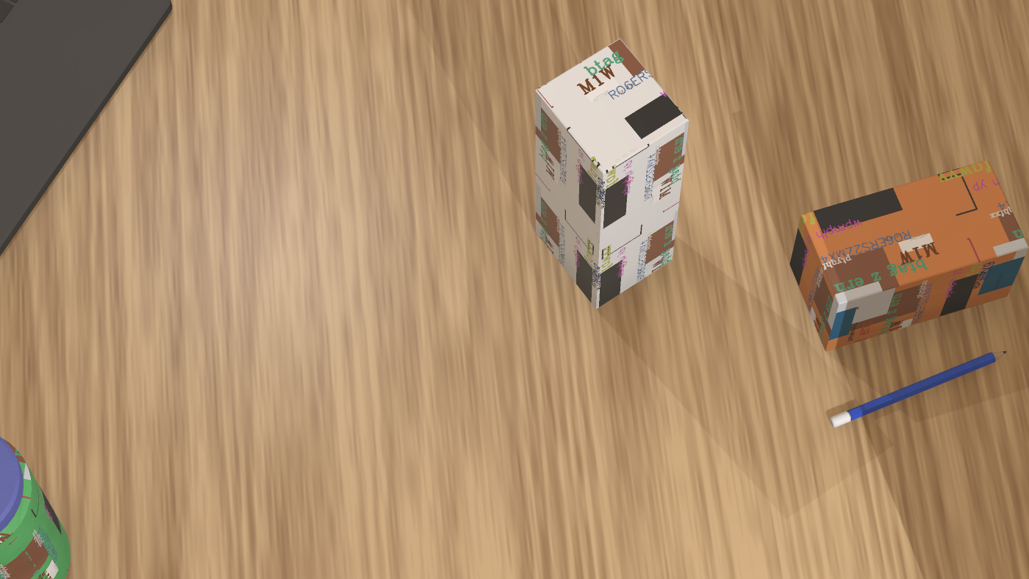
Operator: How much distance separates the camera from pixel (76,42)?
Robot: Close to 162 centimetres.
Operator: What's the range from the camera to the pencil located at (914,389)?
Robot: Close to 151 centimetres.
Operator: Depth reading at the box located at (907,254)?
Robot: The box located at (907,254) sits about 147 centimetres away.
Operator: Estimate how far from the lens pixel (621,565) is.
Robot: 147 centimetres.
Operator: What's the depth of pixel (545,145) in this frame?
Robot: It's roughly 144 centimetres from the lens.
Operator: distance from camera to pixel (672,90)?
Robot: It's about 162 centimetres away.
